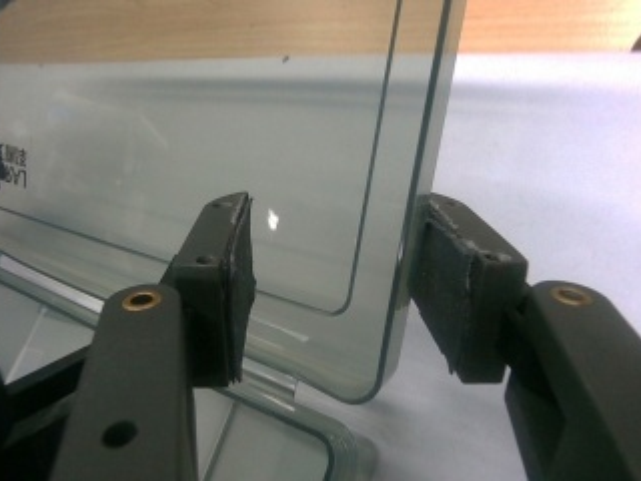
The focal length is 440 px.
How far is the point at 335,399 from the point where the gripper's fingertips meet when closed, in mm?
43

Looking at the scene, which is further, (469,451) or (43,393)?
(469,451)

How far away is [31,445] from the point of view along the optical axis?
60 millimetres

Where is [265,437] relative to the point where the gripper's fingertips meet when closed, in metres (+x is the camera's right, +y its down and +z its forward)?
(-0.020, 0.052, 0.016)

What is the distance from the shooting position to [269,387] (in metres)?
0.135

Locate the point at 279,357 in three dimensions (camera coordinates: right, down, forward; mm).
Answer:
(-13, 38, 141)

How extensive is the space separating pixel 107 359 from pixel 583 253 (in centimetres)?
11.7

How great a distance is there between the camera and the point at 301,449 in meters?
0.124

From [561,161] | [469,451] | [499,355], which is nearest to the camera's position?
[499,355]

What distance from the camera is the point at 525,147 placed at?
0.451ft

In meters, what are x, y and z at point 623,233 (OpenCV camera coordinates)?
(0.080, -0.002, 0.118)

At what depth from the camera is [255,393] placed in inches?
5.31

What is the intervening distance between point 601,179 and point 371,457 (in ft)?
0.328

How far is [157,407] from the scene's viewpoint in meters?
0.051

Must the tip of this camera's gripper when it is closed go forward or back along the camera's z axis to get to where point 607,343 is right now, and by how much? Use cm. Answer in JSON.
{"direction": "back", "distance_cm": 4.9}

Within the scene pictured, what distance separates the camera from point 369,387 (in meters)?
0.126

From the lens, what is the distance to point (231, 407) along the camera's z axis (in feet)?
0.435

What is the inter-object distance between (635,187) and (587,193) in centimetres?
1.1

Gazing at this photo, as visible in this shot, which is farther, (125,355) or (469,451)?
(469,451)

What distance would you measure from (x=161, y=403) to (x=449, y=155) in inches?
4.80

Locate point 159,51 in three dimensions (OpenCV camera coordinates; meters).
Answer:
(-0.104, -0.122, 0.276)

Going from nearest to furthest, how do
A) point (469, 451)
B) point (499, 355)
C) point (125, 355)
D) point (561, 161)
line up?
point (125, 355) < point (499, 355) < point (469, 451) < point (561, 161)

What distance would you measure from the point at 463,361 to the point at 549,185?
0.238 feet

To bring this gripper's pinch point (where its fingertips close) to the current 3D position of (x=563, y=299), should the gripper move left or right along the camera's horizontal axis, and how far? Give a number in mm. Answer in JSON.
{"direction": "right", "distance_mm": 37}

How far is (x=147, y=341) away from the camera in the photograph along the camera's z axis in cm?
6.3

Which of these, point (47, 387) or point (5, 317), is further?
point (5, 317)
